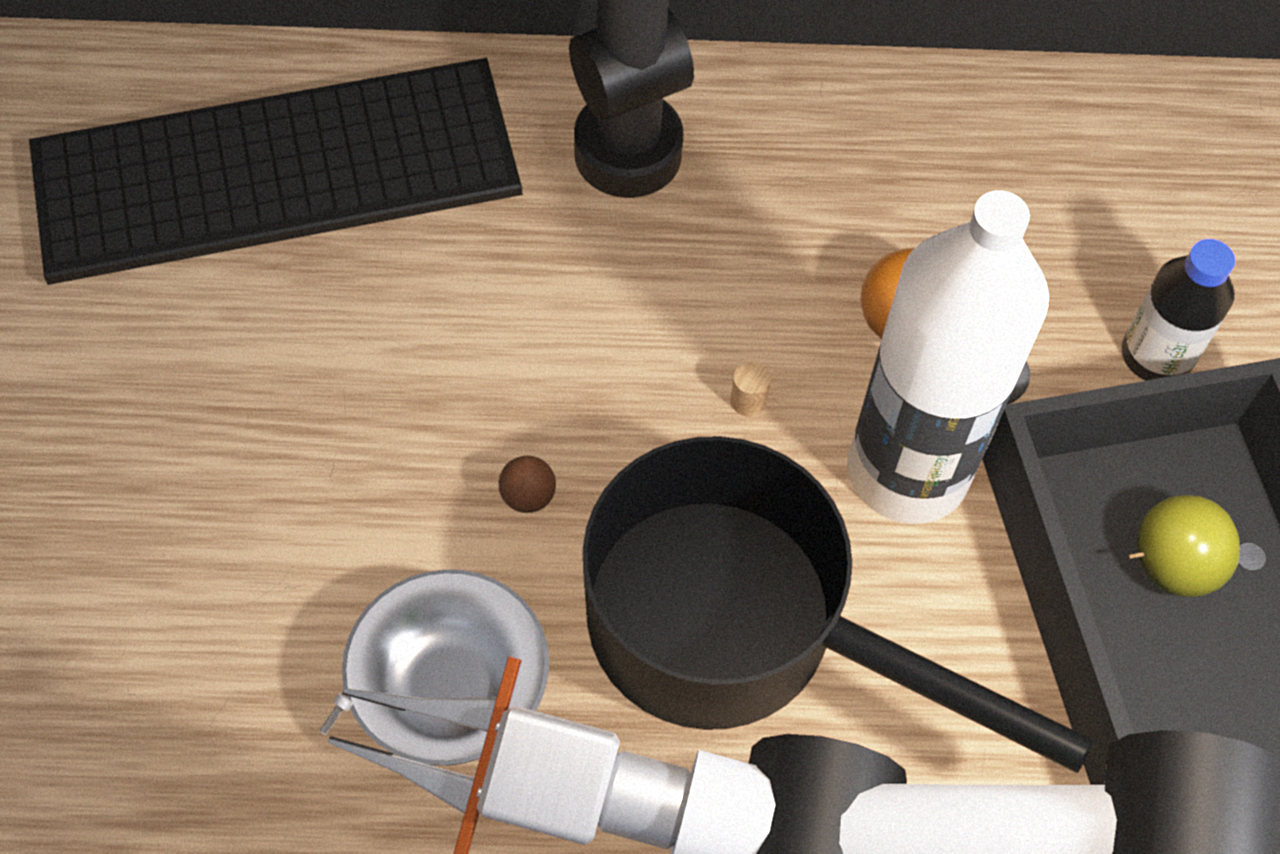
From the camera, how far is the ball at (527, 484)?
A. 117 cm
B. 24 cm
C. 69 cm
D. 40 cm
Answer:
A
Let me know the depth of the keyboard at (269, 169).
A. 78 cm
B. 222 cm
C. 46 cm
D. 131 cm
Answer:
D
What's nearer the camera in this picture, the coin at (1251, 557) or the bolt at (341, 705)?
A. the coin
B. the bolt
Answer:
B
Roughly how far is the bolt at (341, 705) from the keyboard at (269, 169) in the actual scene?
A. 115 cm
B. 240 cm
C. 55 cm
D. 500 cm
Answer:
C
What's the distance to the point at (410, 178) from the camera position?
A. 901 cm
B. 250 cm
C. 131 cm
D. 474 cm
Answer:
C
What's the camera's distance to the point at (1063, 775)?
A. 113 cm
B. 231 cm
Answer:
A
Estimate the camera's range to the point at (985, 565).
A. 363 cm
B. 119 cm
C. 208 cm
D. 69 cm
Answer:
B
